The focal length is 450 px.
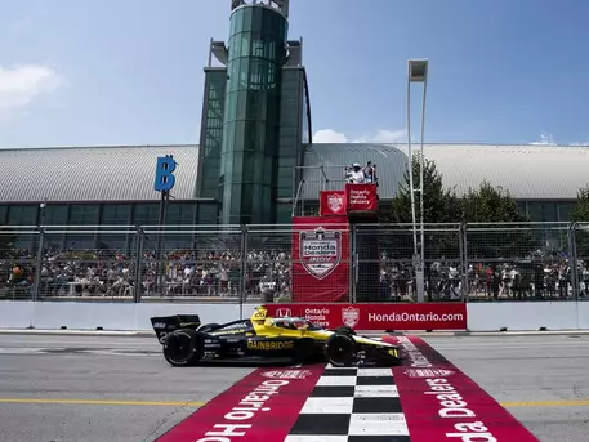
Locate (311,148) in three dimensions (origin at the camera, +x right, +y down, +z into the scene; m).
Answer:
(1.60, -6.68, 42.12)

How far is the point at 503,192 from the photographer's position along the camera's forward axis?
124 ft

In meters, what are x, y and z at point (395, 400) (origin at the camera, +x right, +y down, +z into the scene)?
(1.19, 2.11, 5.26)

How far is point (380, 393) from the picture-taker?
18.5ft

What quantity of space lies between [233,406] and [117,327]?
11514mm

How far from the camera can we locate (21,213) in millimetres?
41752

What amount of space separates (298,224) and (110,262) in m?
6.54

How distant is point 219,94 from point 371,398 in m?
39.6

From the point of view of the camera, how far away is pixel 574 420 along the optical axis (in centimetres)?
435

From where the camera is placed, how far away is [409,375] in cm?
682

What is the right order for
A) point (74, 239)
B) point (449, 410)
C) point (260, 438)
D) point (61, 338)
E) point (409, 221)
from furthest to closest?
point (409, 221)
point (74, 239)
point (61, 338)
point (449, 410)
point (260, 438)

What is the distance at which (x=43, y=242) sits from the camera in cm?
1598

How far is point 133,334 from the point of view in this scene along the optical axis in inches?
567

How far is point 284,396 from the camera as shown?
5.62 m

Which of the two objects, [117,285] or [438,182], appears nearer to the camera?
[117,285]

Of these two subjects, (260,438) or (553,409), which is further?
(553,409)

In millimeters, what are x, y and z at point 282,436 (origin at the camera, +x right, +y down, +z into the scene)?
(-98, 1898, 4002)

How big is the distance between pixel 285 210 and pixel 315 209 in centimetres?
468

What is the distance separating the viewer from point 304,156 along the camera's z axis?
4099 centimetres

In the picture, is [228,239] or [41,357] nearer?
[41,357]

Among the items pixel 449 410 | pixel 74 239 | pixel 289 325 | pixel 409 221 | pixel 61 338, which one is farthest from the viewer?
pixel 409 221

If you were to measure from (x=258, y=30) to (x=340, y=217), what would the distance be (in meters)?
26.5

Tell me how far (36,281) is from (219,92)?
29.2 m
